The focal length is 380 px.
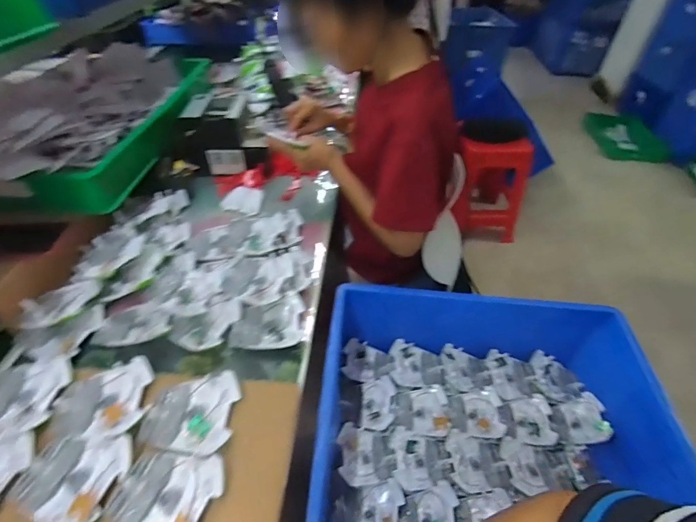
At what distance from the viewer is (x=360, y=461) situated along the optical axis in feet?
2.175

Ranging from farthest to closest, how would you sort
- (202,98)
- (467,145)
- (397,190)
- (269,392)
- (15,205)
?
(467,145) > (202,98) > (15,205) > (397,190) > (269,392)

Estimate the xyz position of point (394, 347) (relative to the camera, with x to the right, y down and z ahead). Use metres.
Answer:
(0.098, 0.184, 0.811)

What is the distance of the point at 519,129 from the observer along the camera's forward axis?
1.551 m

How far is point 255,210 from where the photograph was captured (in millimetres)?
807

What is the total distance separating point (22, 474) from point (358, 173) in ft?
2.166

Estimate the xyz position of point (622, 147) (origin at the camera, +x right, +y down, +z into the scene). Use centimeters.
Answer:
(156.9, -65.1, 218.6)

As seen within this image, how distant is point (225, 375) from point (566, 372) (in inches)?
27.28

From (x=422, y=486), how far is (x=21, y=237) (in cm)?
88.0

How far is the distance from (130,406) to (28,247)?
0.524m

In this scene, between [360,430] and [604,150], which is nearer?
[360,430]

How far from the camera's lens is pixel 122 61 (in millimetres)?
908

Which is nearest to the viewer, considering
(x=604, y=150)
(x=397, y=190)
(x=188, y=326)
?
(x=188, y=326)

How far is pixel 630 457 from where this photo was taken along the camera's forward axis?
64.0 centimetres

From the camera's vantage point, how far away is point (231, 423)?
0.481 metres

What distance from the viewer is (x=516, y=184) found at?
1.651 meters

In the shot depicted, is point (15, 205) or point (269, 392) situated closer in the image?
point (269, 392)

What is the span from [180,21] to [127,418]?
1.620 meters

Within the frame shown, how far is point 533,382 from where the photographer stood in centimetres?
76.0

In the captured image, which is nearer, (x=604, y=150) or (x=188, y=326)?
(x=188, y=326)

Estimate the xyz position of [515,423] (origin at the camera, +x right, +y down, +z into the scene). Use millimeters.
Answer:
(317, 308, 723)

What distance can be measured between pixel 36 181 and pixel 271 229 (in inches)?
14.36

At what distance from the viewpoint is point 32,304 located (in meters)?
0.576
